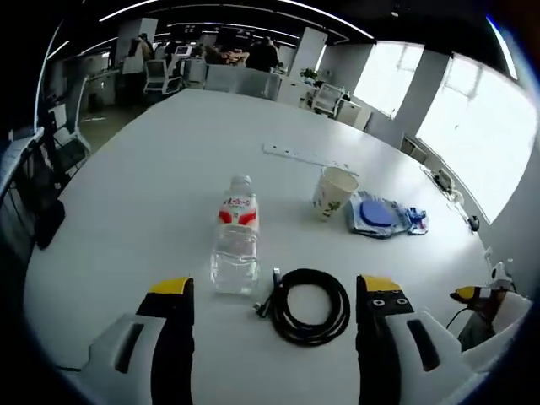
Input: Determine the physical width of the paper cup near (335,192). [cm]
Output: Roughly 5.6 cm.
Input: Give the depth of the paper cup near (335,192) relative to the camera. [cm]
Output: 26.6 cm or so.
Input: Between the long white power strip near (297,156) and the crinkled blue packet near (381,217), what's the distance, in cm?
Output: Around 26.5 cm, point to point.
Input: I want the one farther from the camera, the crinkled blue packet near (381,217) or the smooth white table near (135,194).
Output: The crinkled blue packet is the farther one.
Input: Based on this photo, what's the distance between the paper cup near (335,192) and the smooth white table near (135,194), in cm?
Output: It's about 33.2 cm.
